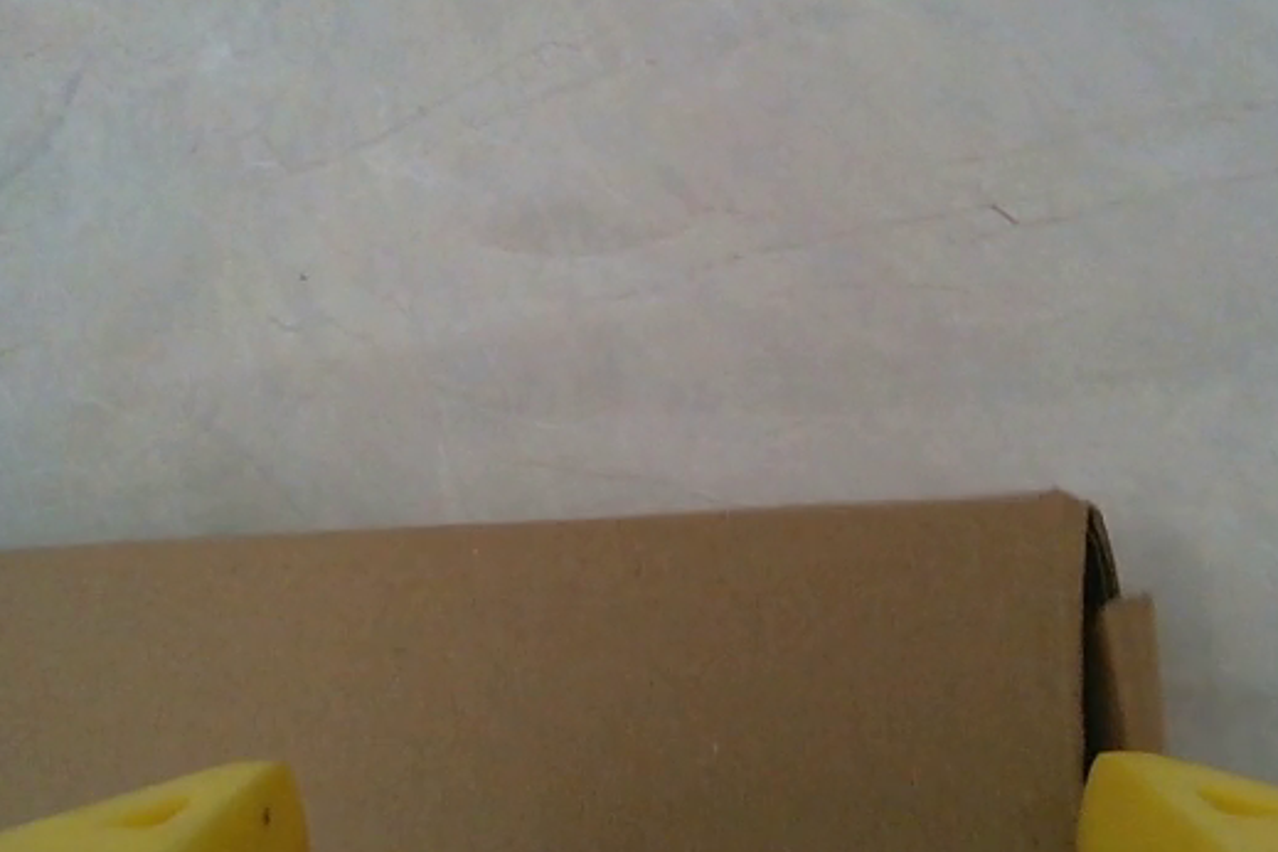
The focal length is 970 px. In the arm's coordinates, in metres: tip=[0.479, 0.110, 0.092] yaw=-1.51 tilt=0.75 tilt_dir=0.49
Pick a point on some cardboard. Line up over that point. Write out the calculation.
Cardboard: pixel (688, 771)
Spot straight below the gripper: (783, 768)
Offset right in the image ≈ -0.013 m
Offset up in the image ≈ -0.001 m
Image right, in the arm's axes = (cos(yaw), sin(yaw)) = (cos(-1.51), sin(-1.51)) = (0.061, -0.998)
Image up, in the arm's axes = (-sin(yaw), cos(yaw)) = (0.998, 0.061)
Move = offset right × image right + offset up × image up = -0.013 × (0.061, -0.998) + (-0.001) × (0.998, 0.061) = (-0.002, 0.013) m
New position = tip + move = (0.479, 0.110) + (-0.002, 0.013) = (0.477, 0.123) m
Distance to move = √((-0.002)² + 0.013²) = 0.013 m
Lined up before the move (within 0.02 m)? 0.013 < 0.02, so yes
